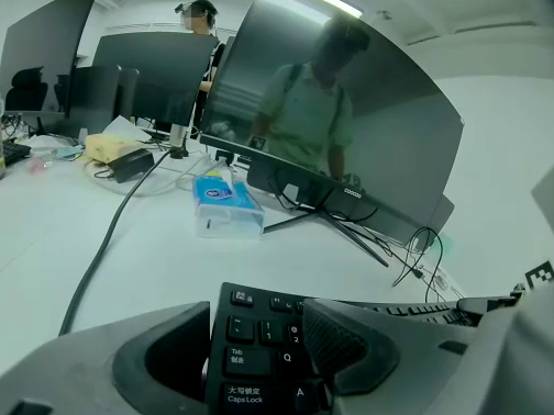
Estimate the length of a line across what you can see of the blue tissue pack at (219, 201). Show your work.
Actual size: about 8.8 cm
Endpoints: (194, 203), (255, 199)
Apparent size = sqrt((255 - 194)^2 + (203 - 199)^2) = 61 px
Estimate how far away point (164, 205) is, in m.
0.254
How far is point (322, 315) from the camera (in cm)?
7.1
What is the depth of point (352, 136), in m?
0.258
